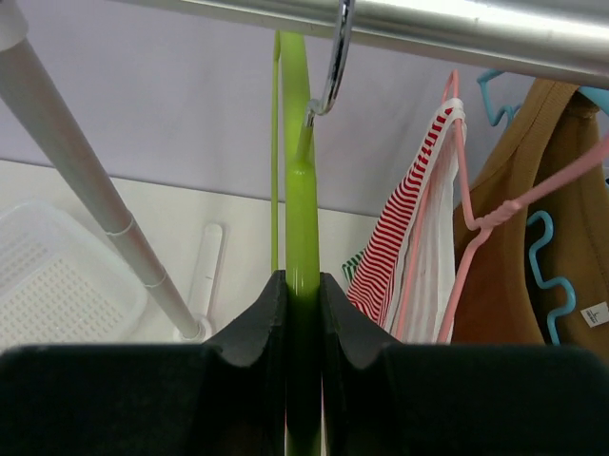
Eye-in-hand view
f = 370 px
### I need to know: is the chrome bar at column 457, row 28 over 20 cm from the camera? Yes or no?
no

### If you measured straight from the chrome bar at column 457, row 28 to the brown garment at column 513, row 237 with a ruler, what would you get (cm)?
23 cm

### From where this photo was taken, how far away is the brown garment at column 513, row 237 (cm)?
28 cm

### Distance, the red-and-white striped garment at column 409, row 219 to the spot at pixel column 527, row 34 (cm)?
24 cm

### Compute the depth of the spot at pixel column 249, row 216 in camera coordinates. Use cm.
66 cm

